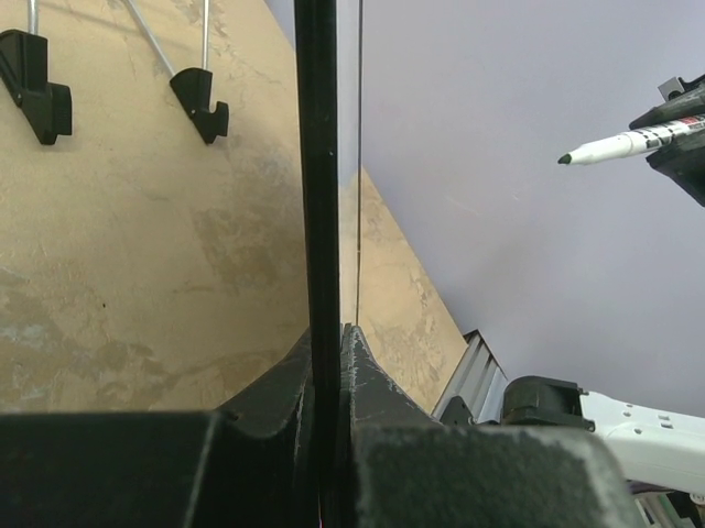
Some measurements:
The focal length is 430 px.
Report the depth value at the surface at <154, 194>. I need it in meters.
Maybe 0.335 meters.
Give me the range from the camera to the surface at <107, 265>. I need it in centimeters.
The camera is 27.7 centimeters from the surface at <107, 265>.
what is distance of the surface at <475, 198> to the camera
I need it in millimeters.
Roughly 670 millimeters.
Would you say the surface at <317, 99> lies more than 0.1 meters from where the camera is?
No.
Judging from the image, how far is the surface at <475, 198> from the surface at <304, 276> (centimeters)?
Just about 35.4 centimeters.
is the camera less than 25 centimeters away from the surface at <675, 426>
No.
